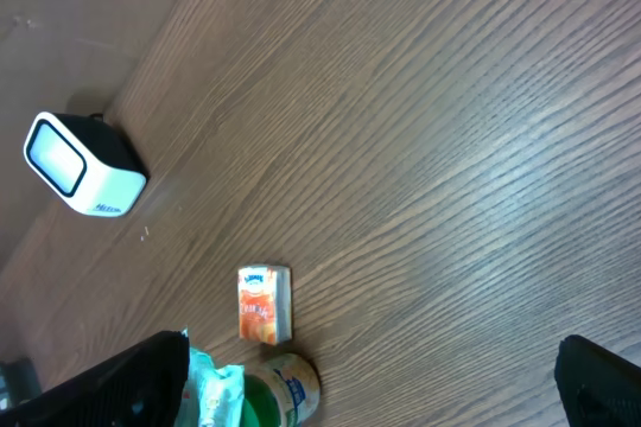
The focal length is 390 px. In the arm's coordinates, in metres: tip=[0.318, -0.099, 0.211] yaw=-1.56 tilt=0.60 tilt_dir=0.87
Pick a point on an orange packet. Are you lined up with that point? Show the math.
Orange packet: pixel (262, 279)
Where the gripper would land if lowered vertically: (511, 245)
Error right in the image: about -0.231 m
Error up in the image: about -0.048 m
Image right, in the arm's axes = (cos(yaw), sin(yaw)) = (cos(-1.56), sin(-1.56)) = (0.011, -1.000)
Image up, in the arm's axes = (-sin(yaw), cos(yaw)) = (1.000, 0.011)
Move = error right * image right + error up * image up = -0.231 * (0.011, -1.000) + (-0.048) * (1.000, 0.011) = (-0.051, 0.230) m
New position = tip + move = (0.318, -0.099) + (-0.051, 0.230) = (0.267, 0.131) m
Distance to move = sqrt((-0.051)^2 + 0.230^2) = 0.236 m
Lined up (within 0.02 m)? 0.236 >= 0.02, so no
